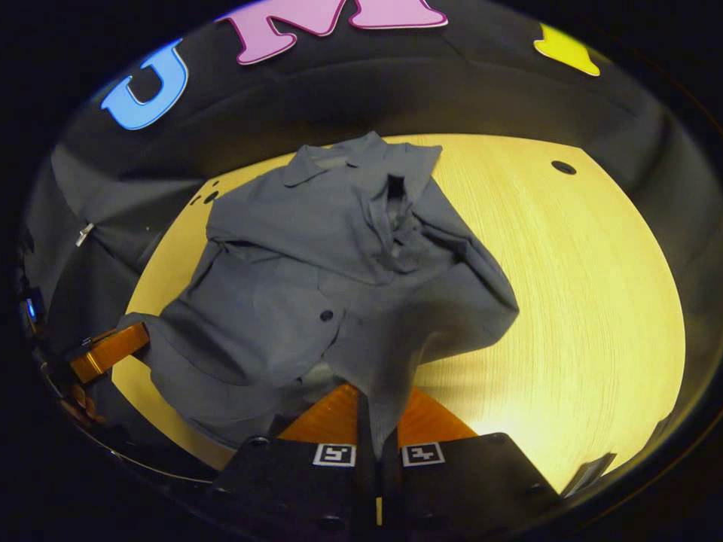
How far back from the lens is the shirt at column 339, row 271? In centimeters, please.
27.8 cm

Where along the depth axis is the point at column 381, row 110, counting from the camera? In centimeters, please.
40.0 cm

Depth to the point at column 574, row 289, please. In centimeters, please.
19.9 cm

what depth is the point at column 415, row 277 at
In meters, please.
0.259 m

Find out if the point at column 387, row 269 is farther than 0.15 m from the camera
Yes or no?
Yes

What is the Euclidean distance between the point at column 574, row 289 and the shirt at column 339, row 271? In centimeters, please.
28.3 cm

